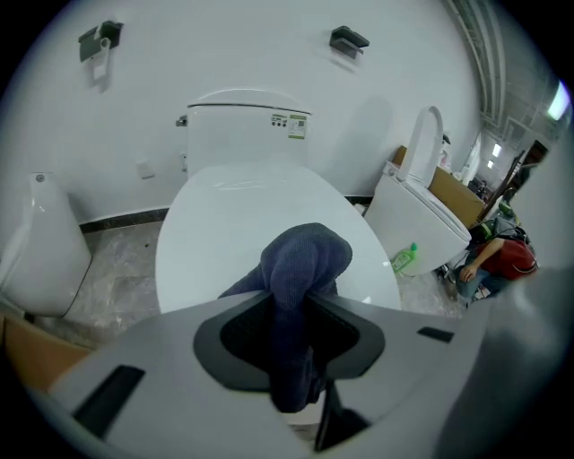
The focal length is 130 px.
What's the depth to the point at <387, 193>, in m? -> Approximately 0.734 m.
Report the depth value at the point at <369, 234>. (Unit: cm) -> Approximately 22.9 cm.
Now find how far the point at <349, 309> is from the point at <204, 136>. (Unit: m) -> Approximately 0.443 m.
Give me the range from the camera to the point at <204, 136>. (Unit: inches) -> Approximately 11.3 in.
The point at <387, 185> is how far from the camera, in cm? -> Approximately 71.9 cm.
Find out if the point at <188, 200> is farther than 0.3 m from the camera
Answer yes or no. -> No.
